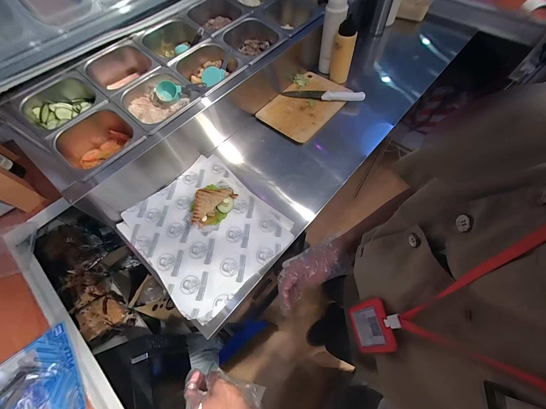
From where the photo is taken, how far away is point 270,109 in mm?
787

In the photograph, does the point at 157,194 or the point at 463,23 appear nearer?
the point at 157,194

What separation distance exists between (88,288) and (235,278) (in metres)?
0.624

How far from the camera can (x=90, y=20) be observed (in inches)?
26.58

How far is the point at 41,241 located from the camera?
0.902 metres

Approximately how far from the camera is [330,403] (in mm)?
819

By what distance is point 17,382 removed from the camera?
0.394 meters

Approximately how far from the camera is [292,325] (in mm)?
1220

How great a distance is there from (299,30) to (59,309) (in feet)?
3.239

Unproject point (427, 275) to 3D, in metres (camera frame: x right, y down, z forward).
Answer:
(0.176, 0.081, 0.267)

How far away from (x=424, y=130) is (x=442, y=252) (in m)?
1.712

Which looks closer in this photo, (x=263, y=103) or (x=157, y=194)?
(x=157, y=194)

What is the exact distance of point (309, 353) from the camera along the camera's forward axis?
1171 millimetres

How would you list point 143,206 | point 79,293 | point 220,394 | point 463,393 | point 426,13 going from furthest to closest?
point 426,13, point 79,293, point 143,206, point 220,394, point 463,393

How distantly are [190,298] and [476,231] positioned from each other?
0.513 m

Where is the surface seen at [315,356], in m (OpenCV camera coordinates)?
(0.214, 0.755, 1.166)

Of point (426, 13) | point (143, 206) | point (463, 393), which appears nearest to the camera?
point (463, 393)

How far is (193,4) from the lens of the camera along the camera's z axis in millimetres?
804

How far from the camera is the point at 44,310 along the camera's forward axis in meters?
0.467

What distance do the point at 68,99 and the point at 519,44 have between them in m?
1.695

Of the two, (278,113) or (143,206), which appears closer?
(143,206)

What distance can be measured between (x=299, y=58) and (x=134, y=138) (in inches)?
26.30

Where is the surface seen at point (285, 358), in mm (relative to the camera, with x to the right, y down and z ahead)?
(61, 758, 1155)
